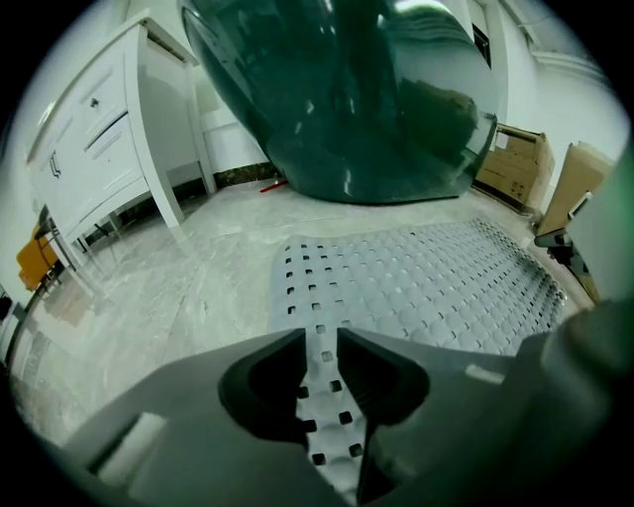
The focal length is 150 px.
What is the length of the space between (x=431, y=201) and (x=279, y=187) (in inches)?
23.64

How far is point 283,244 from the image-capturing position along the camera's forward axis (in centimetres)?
26.5

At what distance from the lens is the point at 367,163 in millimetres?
308

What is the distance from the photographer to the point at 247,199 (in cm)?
51.1

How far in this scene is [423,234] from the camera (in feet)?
0.911

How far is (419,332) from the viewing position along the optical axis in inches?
5.21

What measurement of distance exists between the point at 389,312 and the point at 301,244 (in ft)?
0.546

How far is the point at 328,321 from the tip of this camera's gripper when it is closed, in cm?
4.4

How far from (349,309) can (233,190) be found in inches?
30.60

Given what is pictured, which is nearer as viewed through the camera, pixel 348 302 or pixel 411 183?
pixel 348 302

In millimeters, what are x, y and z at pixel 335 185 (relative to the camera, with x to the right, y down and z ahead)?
(43, -184, 372)

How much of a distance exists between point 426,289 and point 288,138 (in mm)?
413

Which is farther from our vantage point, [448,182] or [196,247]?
[448,182]

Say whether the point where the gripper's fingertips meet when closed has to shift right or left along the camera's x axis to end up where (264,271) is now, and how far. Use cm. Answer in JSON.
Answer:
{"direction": "left", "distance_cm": 9.1}

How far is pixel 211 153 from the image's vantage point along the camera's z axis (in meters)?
0.616

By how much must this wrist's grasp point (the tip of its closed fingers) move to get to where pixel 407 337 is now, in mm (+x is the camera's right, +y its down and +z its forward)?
(84, 31, 21)

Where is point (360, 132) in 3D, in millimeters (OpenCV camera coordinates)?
(85, -257, 254)

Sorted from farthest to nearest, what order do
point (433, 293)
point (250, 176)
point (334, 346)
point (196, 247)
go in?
1. point (250, 176)
2. point (196, 247)
3. point (433, 293)
4. point (334, 346)

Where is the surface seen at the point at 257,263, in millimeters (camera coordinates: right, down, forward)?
(-102, 14, 235)

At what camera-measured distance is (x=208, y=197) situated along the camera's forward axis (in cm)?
62.8

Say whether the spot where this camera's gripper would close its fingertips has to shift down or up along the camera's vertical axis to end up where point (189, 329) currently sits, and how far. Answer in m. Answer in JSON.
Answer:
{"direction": "down", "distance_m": 0.042}

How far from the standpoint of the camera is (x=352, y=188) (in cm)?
36.5

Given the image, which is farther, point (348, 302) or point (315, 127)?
point (315, 127)

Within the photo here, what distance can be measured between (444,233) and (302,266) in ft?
1.069

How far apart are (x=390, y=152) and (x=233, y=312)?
0.415 meters

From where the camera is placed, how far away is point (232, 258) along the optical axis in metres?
0.248

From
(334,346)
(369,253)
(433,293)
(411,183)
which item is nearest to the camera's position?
(334,346)
